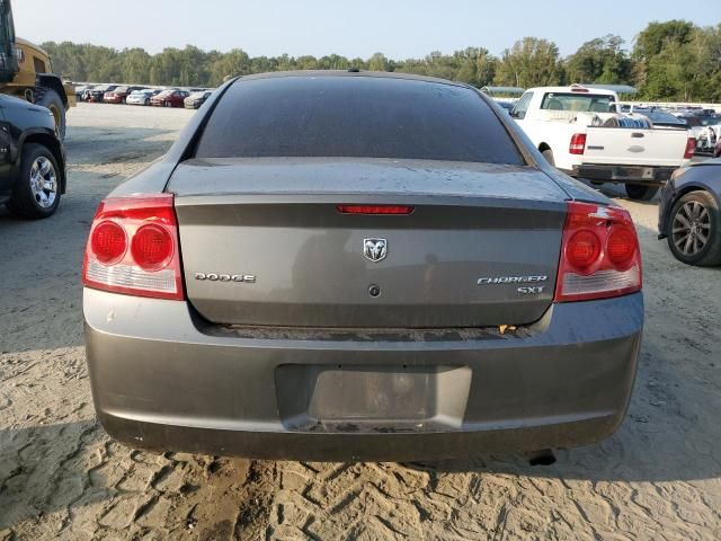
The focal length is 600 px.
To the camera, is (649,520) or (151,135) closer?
(649,520)

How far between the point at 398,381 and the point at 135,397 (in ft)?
2.86

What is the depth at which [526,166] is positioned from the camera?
256 cm

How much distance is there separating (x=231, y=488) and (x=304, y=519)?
0.36 m

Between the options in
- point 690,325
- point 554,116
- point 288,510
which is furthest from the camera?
point 554,116

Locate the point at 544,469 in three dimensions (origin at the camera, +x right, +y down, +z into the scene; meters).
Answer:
(0.82, 0.88, 2.68)

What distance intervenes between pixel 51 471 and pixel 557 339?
2.11 metres

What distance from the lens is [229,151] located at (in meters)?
2.50

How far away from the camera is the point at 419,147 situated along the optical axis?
8.57 ft

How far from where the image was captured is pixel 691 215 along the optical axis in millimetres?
6191

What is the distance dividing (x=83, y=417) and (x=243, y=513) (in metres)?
1.13

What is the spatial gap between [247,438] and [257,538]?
472 millimetres

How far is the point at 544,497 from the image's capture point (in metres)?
2.49

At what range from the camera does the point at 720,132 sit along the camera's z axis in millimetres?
20500

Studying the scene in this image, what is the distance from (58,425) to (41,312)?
5.57ft

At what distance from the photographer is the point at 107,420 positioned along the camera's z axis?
208 centimetres

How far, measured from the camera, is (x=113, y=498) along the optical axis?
2.38 metres

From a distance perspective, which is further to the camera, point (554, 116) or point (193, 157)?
point (554, 116)

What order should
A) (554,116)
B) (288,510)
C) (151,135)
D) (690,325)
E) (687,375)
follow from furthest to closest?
(151,135) → (554,116) → (690,325) → (687,375) → (288,510)

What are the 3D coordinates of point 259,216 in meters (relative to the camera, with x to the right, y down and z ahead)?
(-0.32, -0.17, 1.91)

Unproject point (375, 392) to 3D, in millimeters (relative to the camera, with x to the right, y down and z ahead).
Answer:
(49, 396, 1954)

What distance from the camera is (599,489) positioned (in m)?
2.55

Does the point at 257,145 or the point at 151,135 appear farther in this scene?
the point at 151,135
